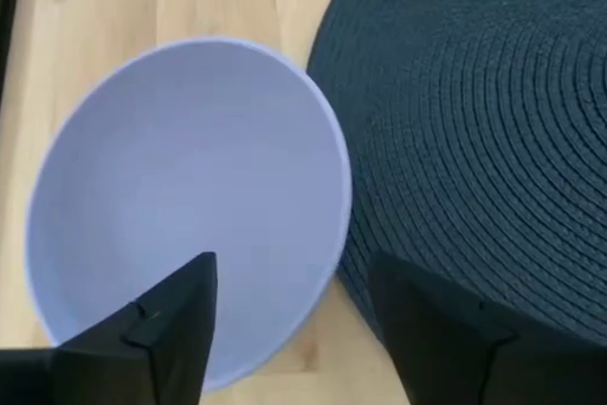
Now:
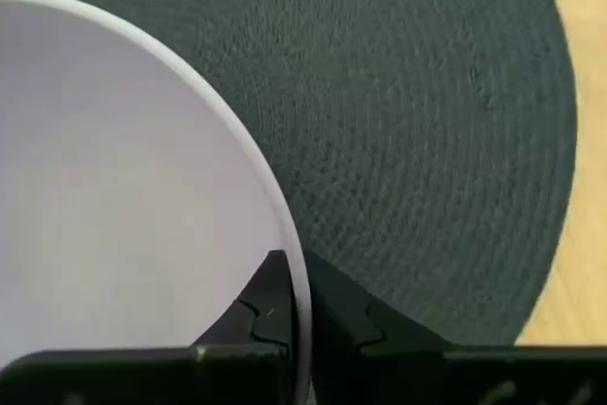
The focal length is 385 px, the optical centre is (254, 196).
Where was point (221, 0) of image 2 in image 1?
out of view
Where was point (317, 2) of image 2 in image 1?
out of view
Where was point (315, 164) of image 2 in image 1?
out of view
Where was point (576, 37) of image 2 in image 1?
out of view
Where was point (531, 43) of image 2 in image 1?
out of view
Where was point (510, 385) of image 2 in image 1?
on the gripper
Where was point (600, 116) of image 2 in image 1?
out of view
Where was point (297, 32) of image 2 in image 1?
out of view
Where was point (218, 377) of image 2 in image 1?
on the gripper
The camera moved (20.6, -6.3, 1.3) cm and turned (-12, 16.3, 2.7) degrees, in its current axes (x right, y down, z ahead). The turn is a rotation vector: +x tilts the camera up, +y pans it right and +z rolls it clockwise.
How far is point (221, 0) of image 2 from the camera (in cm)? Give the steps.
In image 1: out of view, so can't triangulate
Depth by eye ≈ 17.7 cm
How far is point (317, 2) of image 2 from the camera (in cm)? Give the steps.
In image 1: out of view, so can't triangulate
Depth by eye ≈ 17.2 cm
